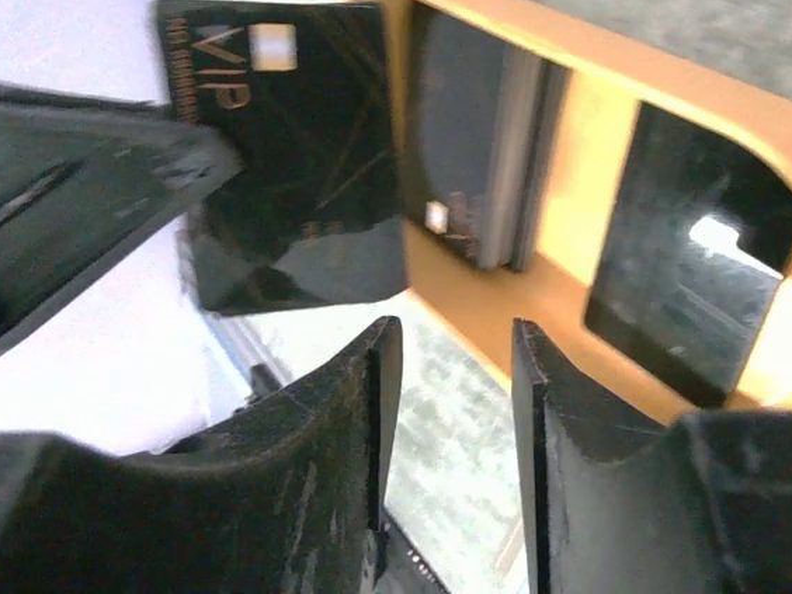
Query: Give the lateral move that would center the gripper on the black credit card seen at (x=277, y=66).
a: left by 0.045 m
b: right by 0.045 m
Result: a
Query: Tell me how far the end effector's fingertips are from the card holder seen at (x=768, y=214).
a: 0.127 m
b: 0.036 m
c: 0.083 m
d: 0.055 m
Result: c
Query: The black credit card seen at (x=277, y=66): still ahead of the fingertips after they advance 0.04 m in the direction they face?
a: No
b: Yes
Result: b
